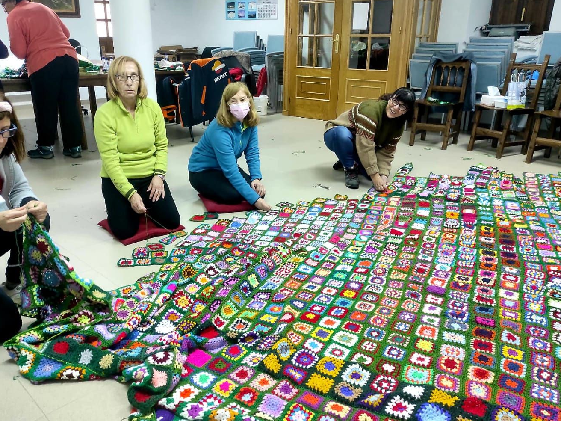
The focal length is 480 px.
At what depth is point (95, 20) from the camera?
25.9 feet

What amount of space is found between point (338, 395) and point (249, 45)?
301 inches

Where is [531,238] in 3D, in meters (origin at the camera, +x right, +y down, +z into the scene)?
(1.36, 0.15, 2.66)

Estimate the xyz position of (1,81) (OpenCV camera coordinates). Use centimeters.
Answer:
(-242, -112, 407)

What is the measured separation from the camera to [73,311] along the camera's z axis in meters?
1.83

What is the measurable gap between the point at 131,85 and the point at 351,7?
13.8 feet

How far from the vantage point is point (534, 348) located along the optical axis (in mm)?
1720

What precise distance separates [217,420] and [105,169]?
171 cm

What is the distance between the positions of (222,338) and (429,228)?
5.08 feet

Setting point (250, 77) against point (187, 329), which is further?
point (250, 77)

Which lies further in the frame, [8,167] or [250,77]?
[250,77]

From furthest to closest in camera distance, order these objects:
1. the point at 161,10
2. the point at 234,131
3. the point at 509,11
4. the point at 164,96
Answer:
the point at 161,10 → the point at 509,11 → the point at 164,96 → the point at 234,131

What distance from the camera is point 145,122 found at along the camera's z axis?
8.82 ft

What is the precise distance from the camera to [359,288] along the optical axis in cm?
213

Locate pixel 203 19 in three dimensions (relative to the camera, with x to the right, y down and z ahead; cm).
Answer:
(-149, -370, 925)

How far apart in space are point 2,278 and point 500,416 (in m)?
2.15

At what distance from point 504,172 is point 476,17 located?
9.68 feet

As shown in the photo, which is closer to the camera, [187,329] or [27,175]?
[187,329]

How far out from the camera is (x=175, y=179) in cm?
376

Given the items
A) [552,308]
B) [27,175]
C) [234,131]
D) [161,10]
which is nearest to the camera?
[552,308]

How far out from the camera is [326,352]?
1679mm

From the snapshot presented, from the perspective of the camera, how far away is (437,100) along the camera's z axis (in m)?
5.02

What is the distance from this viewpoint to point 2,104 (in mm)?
1633
